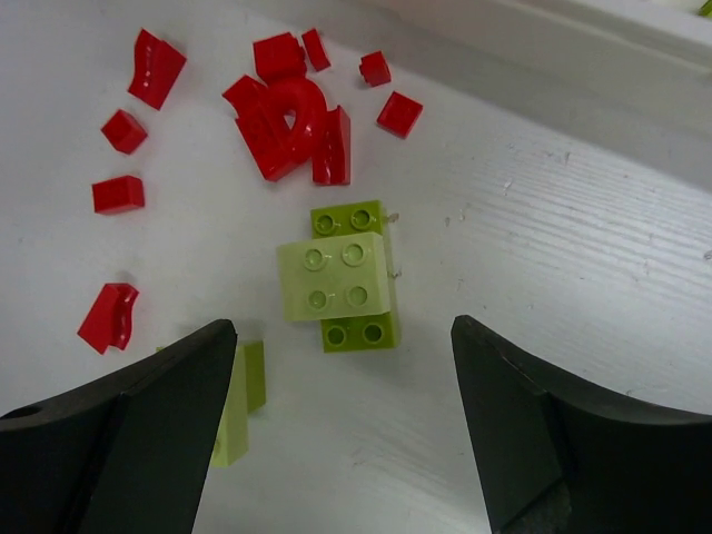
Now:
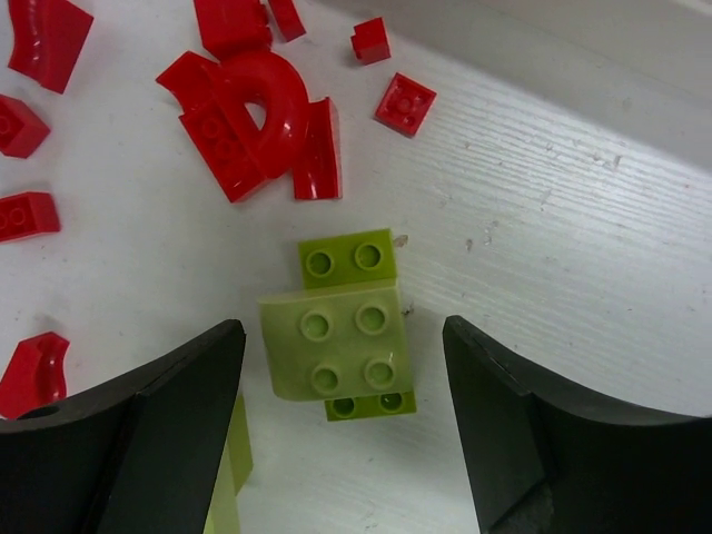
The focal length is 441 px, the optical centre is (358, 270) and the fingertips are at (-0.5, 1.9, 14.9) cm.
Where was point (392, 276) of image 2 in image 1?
[378, 234]
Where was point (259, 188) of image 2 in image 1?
[287, 171]
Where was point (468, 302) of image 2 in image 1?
[446, 268]
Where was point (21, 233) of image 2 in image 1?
[118, 204]
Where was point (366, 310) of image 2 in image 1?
[349, 246]
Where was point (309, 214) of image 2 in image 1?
[324, 194]
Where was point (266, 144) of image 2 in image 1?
[294, 138]
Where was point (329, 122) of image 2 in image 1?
[340, 124]
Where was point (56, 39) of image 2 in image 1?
[160, 72]
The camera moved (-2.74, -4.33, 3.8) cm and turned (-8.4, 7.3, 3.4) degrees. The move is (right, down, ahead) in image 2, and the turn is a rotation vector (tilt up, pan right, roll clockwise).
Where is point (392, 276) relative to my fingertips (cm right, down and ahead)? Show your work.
Same point in image 1: (378, 234)
Lens distortion: small
Corrected for the turn = (378, 234) rotated by (8.4, -7.3, -3.4) degrees = (317, 168)
Shift in y = 168 - 276 = -108 px
Pixels from centre = 168 - 270 = -102 px
Depth = (focal length * move down - pixels from centre * move ahead) / shift = (441 * (-4.33) - (-102) * 3.8) / (-108) = (-1909.53 - (-387.6)) / (-108) = -1521.93 / (-108) = 14.1 cm
Right of the camera = (x - centre x) * depth / focal length = (392 - 358) * 14.1 / 441 = 1.1 cm
Down from the camera = (y - centre y) * depth / focal length = (276 - 270) * 14.1 / 441 = 0.2 cm
Offset = (right, down, depth) - fingertips = (1.1, 0.2, 14.1) - (-0.5, 1.9, 14.9) = (1.6, -1.7, -0.8) cm
Between the fingers? maybe
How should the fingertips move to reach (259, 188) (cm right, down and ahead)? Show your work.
Same point in image 1: (287, 171)
Lens distortion: small
Corrected for the turn = (287, 171) rotated by (8.4, -7.3, -3.4) degrees = (215, 102)
Shift in y = 102 - 188 = -86 px
Pixels from centre = 102 - 270 = -168 px
Depth = (focal length * move down - pixels from centre * move ahead) / shift = (441 * (-4.33) - (-168) * 3.8) / (-86) = (-1909.53 - (-638.4)) / (-86) = -1271.13 / (-86) = 14.8 cm
Right of the camera = (x - centre x) * depth / focal length = (259 - 358) * 14.8 / 441 = -3.3 cm
Down from the camera = (y - centre y) * depth / focal length = (188 - 270) * 14.8 / 441 = -2.8 cm
Offset = (right, down, depth) - fingertips = (-3.3, -2.8, 14.8) - (-0.5, 1.9, 14.9) = (-2.8, -4.7, -0.1) cm
Between the fingers? no
